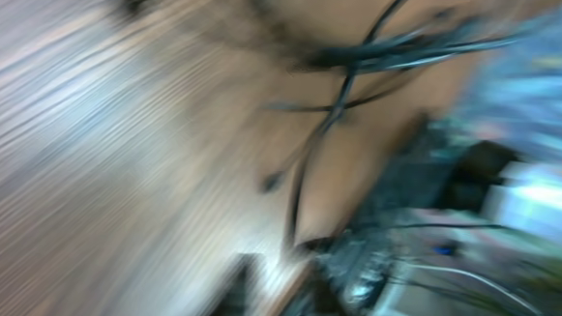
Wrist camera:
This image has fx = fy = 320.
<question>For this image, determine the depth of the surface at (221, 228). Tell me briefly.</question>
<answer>I'd say 33.9 centimetres.</answer>
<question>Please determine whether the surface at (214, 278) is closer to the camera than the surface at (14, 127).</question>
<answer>No</answer>
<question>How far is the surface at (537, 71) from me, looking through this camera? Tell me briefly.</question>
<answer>Approximately 75.4 centimetres.</answer>
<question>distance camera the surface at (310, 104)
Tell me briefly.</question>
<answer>Roughly 39.8 centimetres from the viewpoint.</answer>
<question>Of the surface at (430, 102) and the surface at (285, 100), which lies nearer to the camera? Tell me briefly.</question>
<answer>The surface at (285, 100), by the look of it.</answer>
